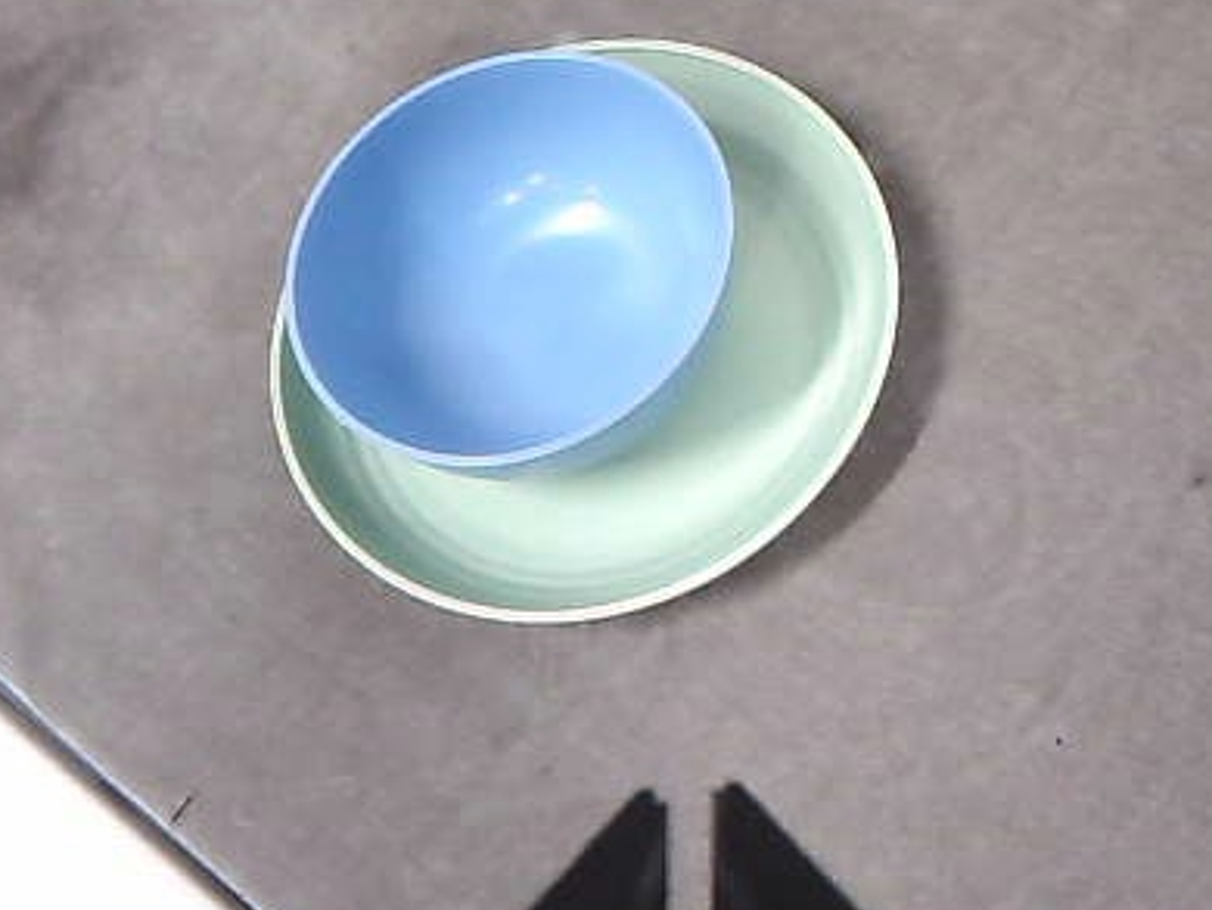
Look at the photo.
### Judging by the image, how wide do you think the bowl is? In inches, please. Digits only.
4.9

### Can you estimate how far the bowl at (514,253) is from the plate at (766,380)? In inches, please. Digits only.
3.8

